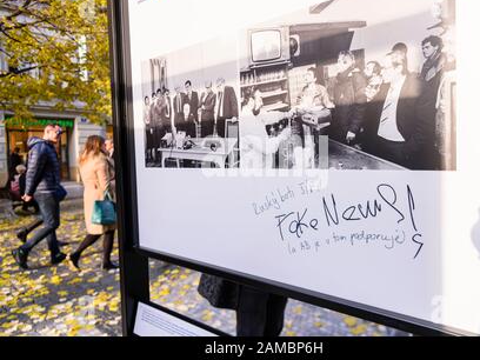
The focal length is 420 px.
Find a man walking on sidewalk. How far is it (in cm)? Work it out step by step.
Location: (44, 193)
Edges: (26, 267), (48, 125)
Span in the image = sqrt((48 - 26)**2 + (267 - 125)**2) = 144 px
True span ~ 151.6 cm
Depth = focal length * true span / span in the image = 420 * 151.6 / 144 = 442.2 cm
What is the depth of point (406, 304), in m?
1.982
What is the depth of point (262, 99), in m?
2.318
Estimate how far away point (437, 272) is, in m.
1.905
